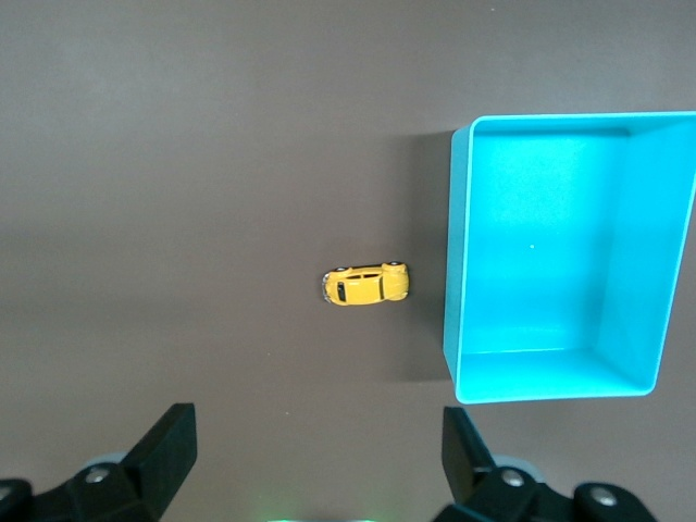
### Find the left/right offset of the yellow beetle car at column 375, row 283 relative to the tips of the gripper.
right: 0.045 meters

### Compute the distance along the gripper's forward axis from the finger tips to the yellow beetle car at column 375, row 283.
0.354 meters

